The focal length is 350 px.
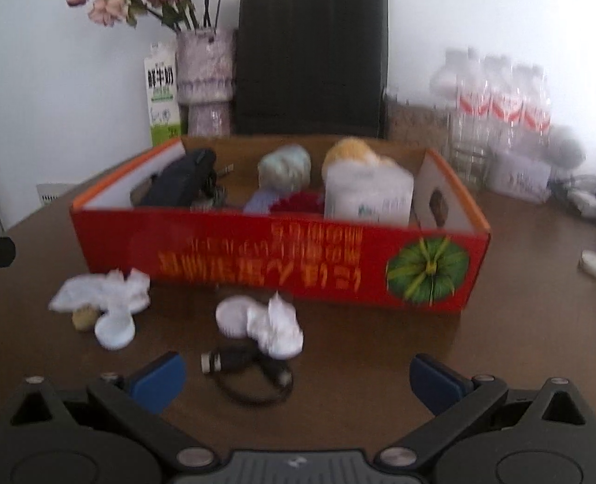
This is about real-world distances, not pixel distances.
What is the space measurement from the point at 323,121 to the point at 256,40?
189mm

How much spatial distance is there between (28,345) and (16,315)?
55 mm

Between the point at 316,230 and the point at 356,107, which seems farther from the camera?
the point at 356,107

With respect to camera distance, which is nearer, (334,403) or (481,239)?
(334,403)

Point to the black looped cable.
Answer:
(247,375)

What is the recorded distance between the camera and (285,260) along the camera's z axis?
0.237 m

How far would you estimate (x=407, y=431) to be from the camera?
0.160 metres

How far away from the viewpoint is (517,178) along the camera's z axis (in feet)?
1.515

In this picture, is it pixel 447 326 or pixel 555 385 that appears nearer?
pixel 555 385

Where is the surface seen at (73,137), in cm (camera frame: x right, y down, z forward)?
(-71.1, -34.9, 89.8)

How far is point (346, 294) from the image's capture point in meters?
0.245

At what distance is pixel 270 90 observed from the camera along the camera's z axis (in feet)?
1.836

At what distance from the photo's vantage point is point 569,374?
0.178m

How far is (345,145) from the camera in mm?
353

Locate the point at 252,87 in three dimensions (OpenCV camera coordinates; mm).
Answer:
(-80, -275, 566)

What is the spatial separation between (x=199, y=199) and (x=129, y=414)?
0.312 metres

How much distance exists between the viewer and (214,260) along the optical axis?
0.806 ft

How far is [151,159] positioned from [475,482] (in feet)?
1.340
